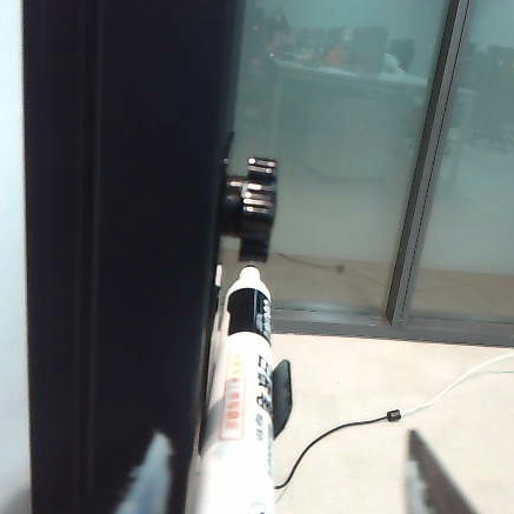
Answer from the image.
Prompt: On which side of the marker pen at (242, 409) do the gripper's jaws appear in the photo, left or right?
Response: right

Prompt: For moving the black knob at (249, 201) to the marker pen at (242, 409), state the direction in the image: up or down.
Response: down

